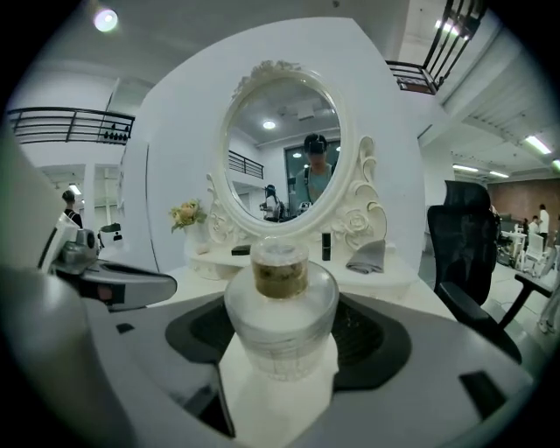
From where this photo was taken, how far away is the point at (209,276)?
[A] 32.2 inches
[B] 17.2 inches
B

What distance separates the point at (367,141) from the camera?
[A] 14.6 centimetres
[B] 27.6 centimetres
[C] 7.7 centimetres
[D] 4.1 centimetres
B

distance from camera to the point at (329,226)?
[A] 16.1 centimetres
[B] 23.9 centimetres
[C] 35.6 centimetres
C

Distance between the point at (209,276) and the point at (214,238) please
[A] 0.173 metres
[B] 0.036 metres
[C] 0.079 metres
A

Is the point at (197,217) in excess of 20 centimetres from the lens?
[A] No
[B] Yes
B

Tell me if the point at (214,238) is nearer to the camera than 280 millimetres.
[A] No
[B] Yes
A

